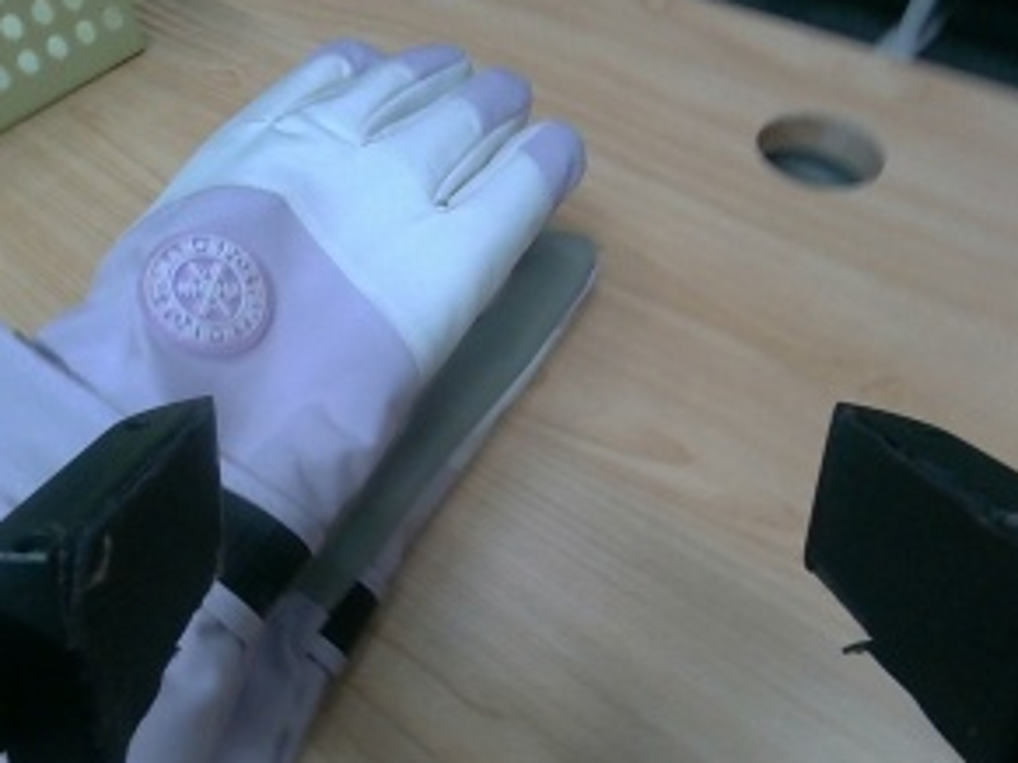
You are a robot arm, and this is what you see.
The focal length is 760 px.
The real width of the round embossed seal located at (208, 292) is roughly 3 centimeters.
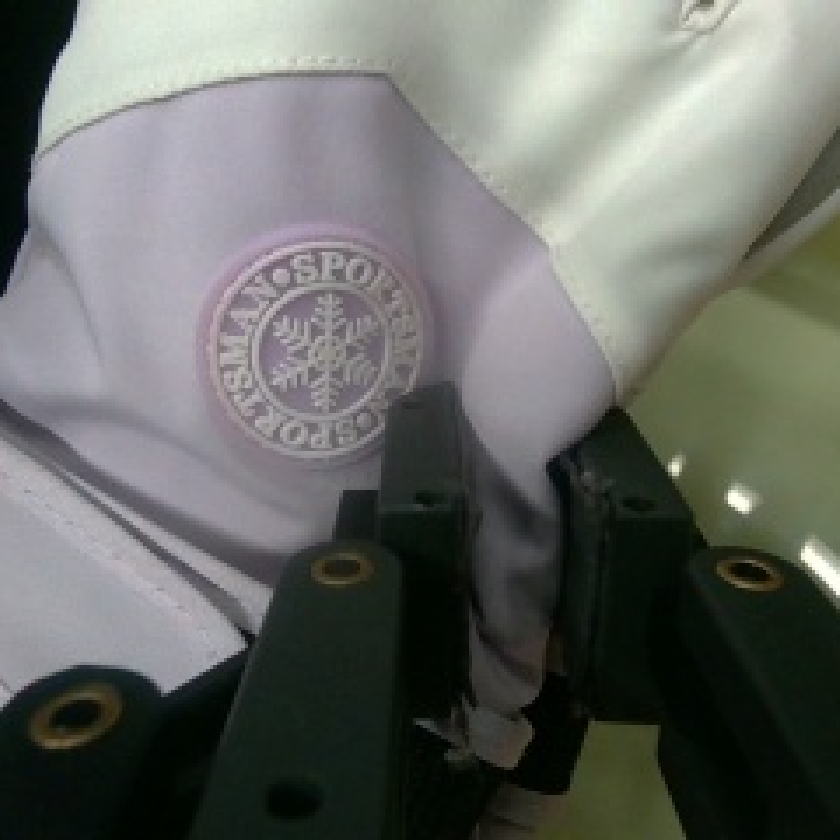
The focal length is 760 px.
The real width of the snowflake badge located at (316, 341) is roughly 2 centimeters.
